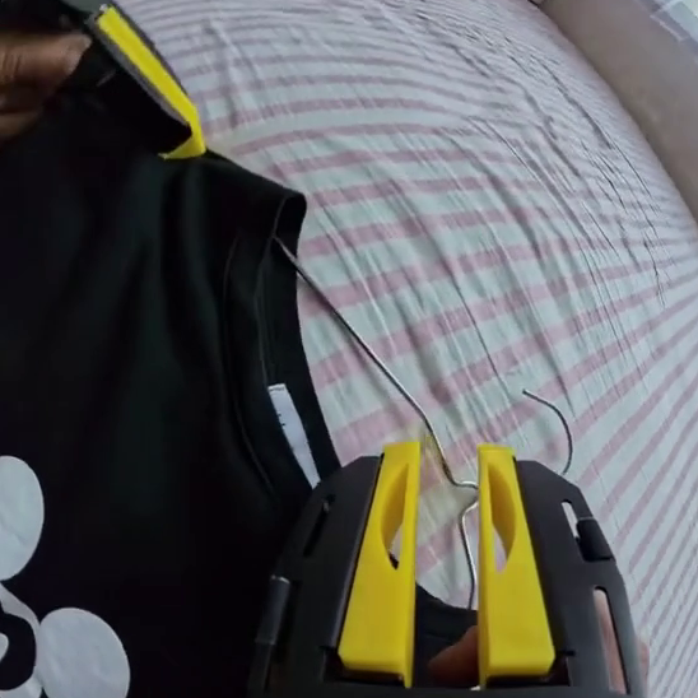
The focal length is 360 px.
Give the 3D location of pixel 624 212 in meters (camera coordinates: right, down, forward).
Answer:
(0.416, -0.256, 0.457)

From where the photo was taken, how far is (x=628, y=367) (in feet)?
1.022

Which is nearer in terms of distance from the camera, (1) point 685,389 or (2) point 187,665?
(2) point 187,665

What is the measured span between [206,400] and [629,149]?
1018 millimetres

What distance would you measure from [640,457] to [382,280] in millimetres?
314

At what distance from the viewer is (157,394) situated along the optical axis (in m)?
0.166

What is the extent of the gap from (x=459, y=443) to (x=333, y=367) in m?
0.091

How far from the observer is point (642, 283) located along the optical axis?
39.3 centimetres

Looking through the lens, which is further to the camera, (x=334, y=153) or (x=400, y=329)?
(x=334, y=153)

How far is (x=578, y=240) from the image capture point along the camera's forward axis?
1.145 ft

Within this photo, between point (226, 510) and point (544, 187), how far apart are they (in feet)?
1.435

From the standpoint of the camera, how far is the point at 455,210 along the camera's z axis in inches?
11.53

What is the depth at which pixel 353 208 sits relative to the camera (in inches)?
10.29

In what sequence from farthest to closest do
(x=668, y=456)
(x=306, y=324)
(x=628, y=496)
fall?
(x=668, y=456)
(x=628, y=496)
(x=306, y=324)

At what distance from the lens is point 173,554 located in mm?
138

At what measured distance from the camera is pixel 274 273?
0.702 ft

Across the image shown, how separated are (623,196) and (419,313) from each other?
536 millimetres

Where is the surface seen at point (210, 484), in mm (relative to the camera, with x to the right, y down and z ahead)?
(-67, 58, 156)

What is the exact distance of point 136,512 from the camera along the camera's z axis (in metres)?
0.141

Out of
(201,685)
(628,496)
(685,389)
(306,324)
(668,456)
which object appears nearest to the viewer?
(201,685)

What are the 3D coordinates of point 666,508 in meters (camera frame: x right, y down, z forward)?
(0.362, 0.166, 0.269)

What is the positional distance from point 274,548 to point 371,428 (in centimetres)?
8.3

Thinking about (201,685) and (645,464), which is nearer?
(201,685)
